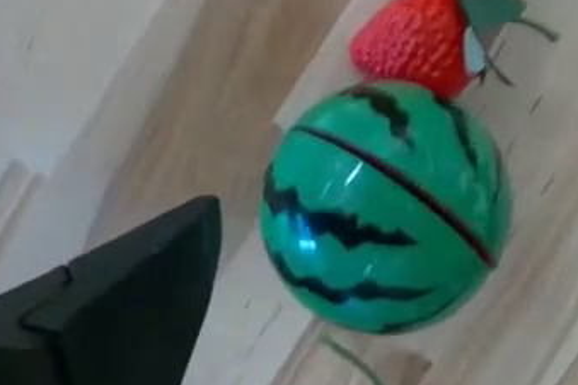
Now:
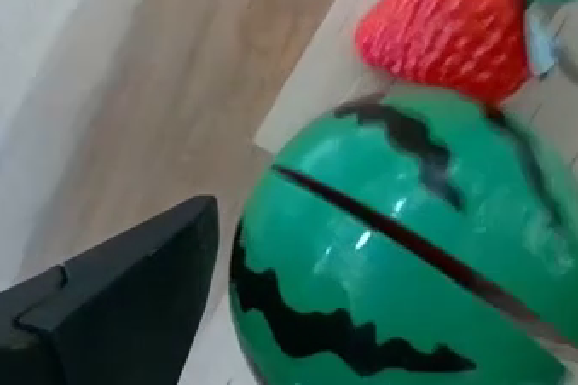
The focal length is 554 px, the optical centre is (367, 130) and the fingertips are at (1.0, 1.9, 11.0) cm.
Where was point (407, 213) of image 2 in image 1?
[383, 151]
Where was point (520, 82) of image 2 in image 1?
[465, 81]
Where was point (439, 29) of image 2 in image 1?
[406, 41]
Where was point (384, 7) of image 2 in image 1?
[371, 26]
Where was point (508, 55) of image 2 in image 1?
[453, 60]
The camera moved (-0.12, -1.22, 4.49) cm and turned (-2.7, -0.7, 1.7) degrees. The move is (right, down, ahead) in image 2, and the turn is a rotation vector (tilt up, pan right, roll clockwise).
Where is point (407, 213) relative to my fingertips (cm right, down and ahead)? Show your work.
Same point in image 1: (383, 151)
Lens distortion: small
Without the rotation = (383, 151) rotated by (2.7, 0.7, -1.7) degrees = (390, 124)
Shift in y = 124 - 213 = -89 px
Pixels from centre = 124 - 130 = -6 px
Depth = (focal length * move down - pixels from centre * move ahead) / shift = (554 * (-1.22) - (-6) * 4.49) / (-89) = (-675.88 - (-26.94)) / (-89) = -648.94 / (-89) = 7.3 cm
Right of the camera = (x - centre x) * depth / focal length = (407 - 367) * 7.3 / 554 = 0.5 cm
Down from the camera = (y - centre y) * depth / focal length = (213 - 130) * 7.3 / 554 = 1.1 cm
From the fingertips = (right, down, depth) - fingertips = (0.5, 1.1, 7.3) - (1.0, 1.9, 11.0) = (-0.5, -0.8, -3.7) cm
Is that point where the fingertips would close? no
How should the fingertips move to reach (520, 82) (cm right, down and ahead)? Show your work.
Same point in image 1: (465, 81)
Lens distortion: small
Without the rotation = (465, 81) rotated by (2.7, 0.7, -1.7) degrees = (471, 51)
Shift in x = 471 - 520 = -49 px
Pixels from centre = 471 - 367 = 104 px
Depth = (focal length * move right - pixels from centre * move ahead) / shift = (554 * (-0.12) - 104 * 4.49) / (-49) = (-66.48 - 466.96) / (-49) = -533.44 / (-49) = 10.9 cm
Right of the camera = (x - centre x) * depth / focal length = (520 - 367) * 10.9 / 554 = 3.0 cm
Down from the camera = (y - centre y) * depth / focal length = (82 - 130) * 10.9 / 554 = -0.9 cm
From the fingertips = (right, down, depth) - fingertips = (3.0, -0.9, 10.9) - (1.0, 1.9, 11.0) = (2.0, -2.8, -0.1) cm
Is that point where the fingertips would close? no
